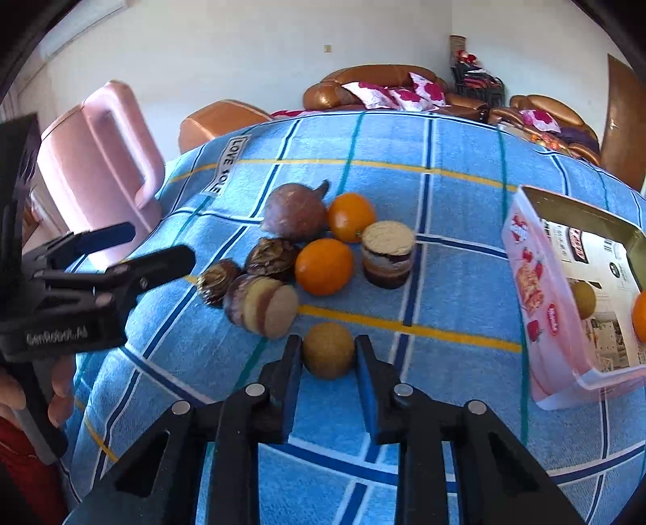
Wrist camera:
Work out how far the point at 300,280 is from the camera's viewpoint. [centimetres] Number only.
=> 14.8
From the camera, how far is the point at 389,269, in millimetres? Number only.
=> 141
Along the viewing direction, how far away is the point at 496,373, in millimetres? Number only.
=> 103
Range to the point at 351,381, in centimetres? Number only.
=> 11.6
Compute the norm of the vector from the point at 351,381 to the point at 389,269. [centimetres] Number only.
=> 6.6
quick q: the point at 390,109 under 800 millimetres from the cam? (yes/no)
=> no
